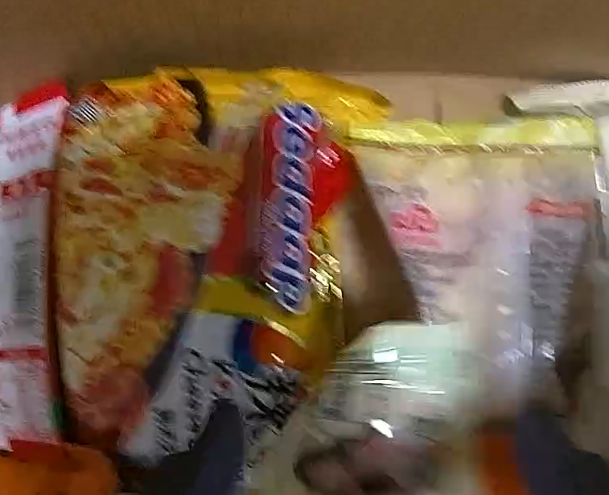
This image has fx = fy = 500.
At what distance from the camera does the surface at (294, 7) appear (mm)? Reply in plain English. Roughly 136 millimetres.
Depth reading at the pale green-and-white packet at (400, 398) (mm)? Reply in plain English. Somewhere near 134 millimetres.
How far does the surface at (167, 389) lie from the point of view of this shot (mm)? Reply in plain English. About 140 millimetres from the camera.
